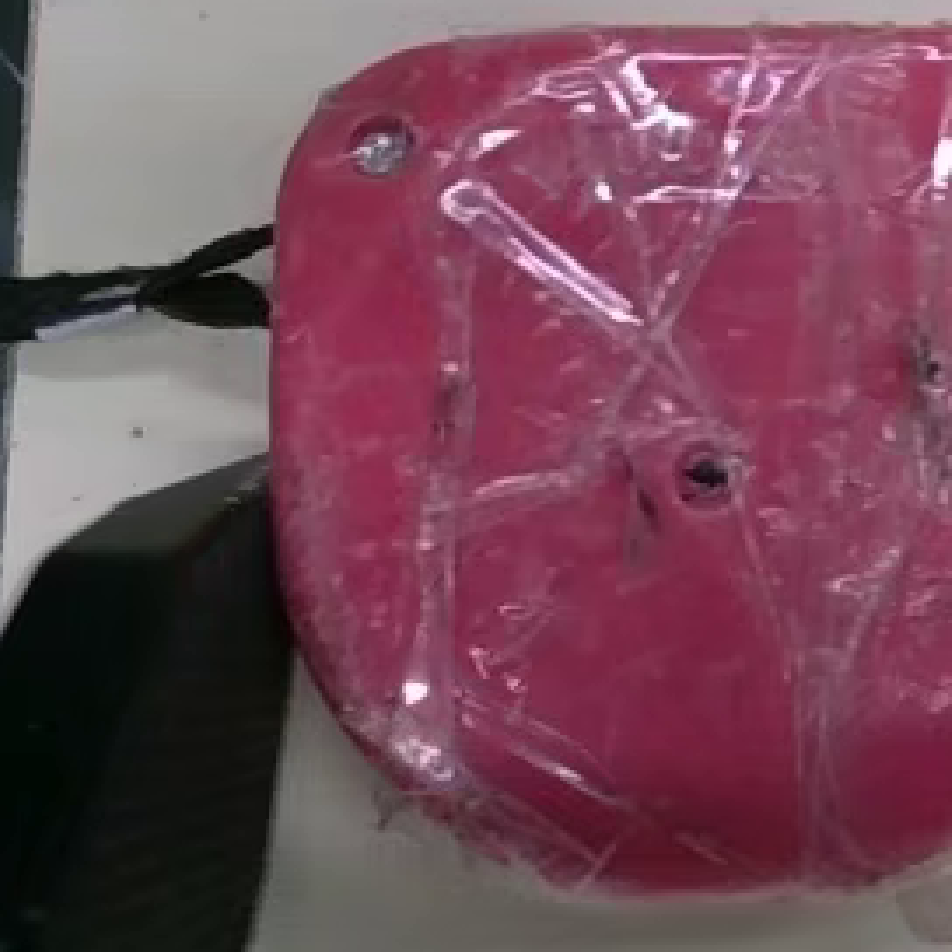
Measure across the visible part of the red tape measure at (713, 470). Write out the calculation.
Real span ≈ 5.3 cm
Edge pixels: (706, 28), (720, 889)
Span in the image = sqrt((720 - 706)^2 + (889 - 28)^2) = 861 px
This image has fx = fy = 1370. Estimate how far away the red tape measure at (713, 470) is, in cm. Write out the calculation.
Distance = focal length * real span / span in the image = 1370 * 5.3 / 861 = 8.4 cm
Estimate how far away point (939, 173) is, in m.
0.085
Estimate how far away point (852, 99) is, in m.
0.085
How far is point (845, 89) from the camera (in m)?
0.086
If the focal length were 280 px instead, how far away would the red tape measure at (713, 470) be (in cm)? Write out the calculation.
Distance = focal length * real span / span in the image = 280 * 5.3 / 861 = 1.7 cm
